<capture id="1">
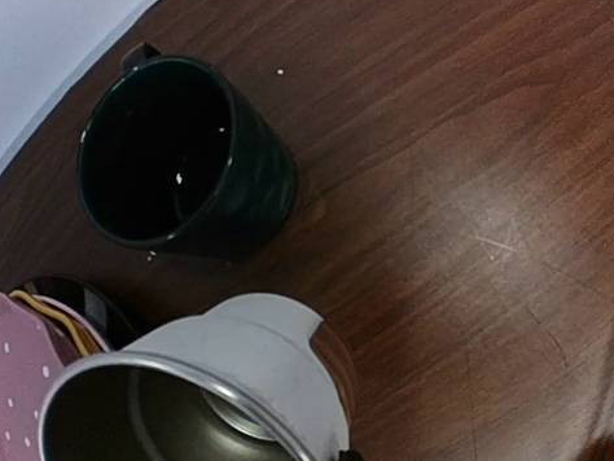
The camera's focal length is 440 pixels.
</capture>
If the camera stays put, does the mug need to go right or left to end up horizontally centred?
Right.
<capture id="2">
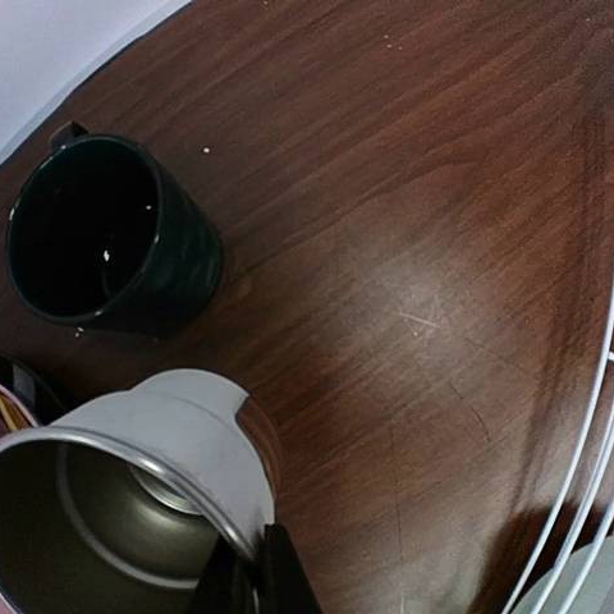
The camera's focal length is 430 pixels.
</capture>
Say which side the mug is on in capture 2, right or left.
Left.
